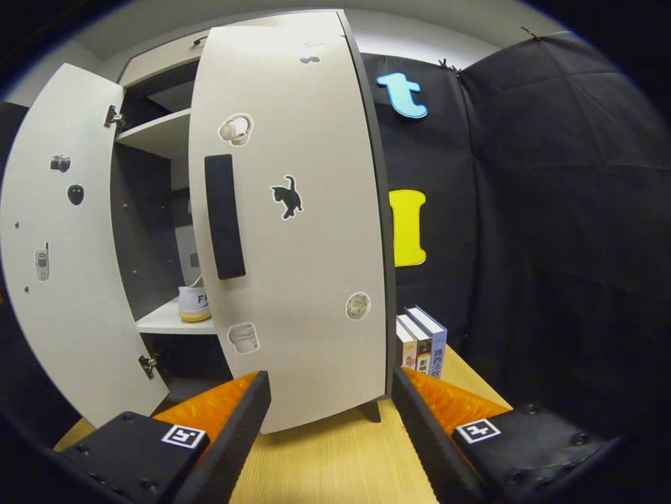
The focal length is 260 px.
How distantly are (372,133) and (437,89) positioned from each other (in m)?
0.866

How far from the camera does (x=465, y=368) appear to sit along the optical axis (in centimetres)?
61.9

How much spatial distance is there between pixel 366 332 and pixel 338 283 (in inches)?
4.34

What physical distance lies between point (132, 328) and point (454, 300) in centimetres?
107.0

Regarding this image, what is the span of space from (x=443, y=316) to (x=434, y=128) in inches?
33.96

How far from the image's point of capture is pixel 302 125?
302 millimetres

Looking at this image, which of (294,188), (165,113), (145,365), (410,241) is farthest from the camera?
(410,241)

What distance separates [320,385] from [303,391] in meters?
0.030

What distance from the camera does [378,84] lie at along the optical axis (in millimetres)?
781

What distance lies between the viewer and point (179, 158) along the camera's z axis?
1.874 feet

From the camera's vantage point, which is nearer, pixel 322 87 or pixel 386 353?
pixel 322 87

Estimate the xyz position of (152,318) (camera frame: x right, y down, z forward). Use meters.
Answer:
(-0.378, 0.153, 0.406)

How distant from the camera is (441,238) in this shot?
891 mm

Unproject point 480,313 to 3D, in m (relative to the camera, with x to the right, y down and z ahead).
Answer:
(0.622, 0.290, 0.924)

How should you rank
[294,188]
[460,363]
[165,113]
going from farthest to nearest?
[460,363], [165,113], [294,188]

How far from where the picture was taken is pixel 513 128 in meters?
0.637

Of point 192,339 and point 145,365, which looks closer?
point 145,365

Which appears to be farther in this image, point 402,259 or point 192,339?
point 402,259

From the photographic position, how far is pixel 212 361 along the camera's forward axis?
55.6 cm

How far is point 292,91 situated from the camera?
287 millimetres

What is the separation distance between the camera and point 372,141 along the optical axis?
350 mm

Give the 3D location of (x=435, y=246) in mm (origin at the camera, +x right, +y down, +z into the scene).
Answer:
(371, -24, 889)

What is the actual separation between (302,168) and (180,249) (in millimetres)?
499
